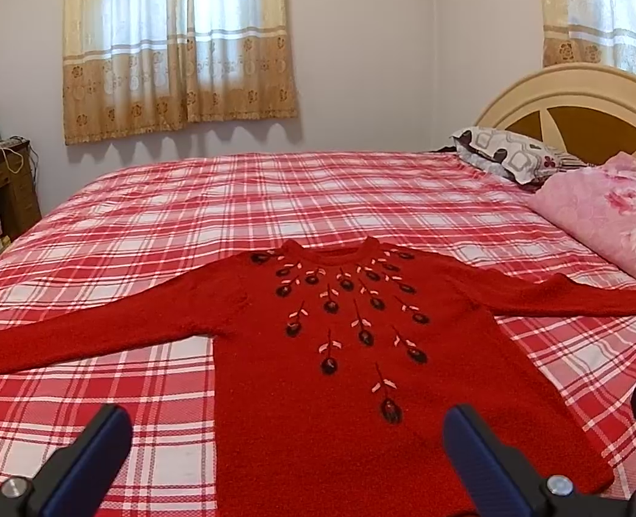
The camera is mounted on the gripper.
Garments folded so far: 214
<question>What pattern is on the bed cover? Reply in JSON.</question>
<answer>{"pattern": "plaid"}</answer>
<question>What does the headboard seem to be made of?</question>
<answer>Wood, partly painted cream</answer>
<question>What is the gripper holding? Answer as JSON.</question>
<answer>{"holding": null}</answer>
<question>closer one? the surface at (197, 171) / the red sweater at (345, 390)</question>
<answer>The red sweater at (345, 390)</answer>
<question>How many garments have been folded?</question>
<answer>214 garments have been folded so far.</answer>
